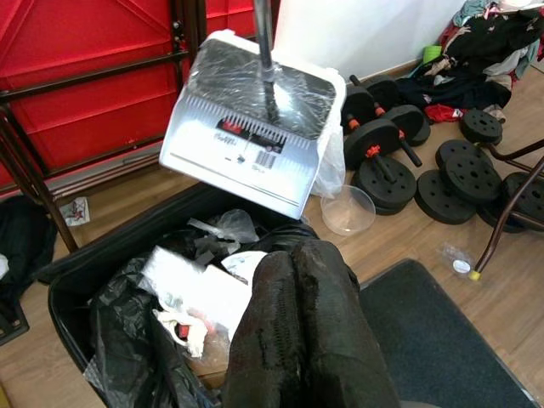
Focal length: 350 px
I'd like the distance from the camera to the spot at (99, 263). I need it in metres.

approximately 0.591 m

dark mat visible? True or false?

true

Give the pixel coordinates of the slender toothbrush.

I don't see any slender toothbrush in this image.

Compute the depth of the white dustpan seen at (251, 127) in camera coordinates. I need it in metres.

approximately 0.515 m

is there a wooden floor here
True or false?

true

